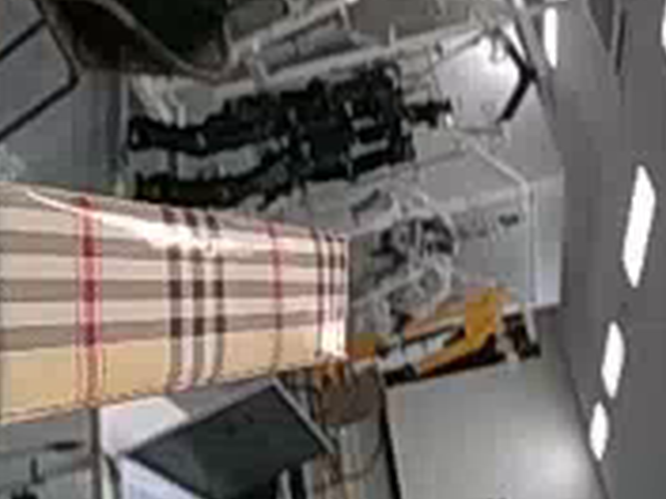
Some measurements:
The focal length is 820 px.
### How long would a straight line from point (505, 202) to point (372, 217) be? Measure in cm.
Roughly 167.1 cm.

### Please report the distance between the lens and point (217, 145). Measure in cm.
Roughly 331.5 cm.

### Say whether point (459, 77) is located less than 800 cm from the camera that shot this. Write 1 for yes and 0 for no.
1

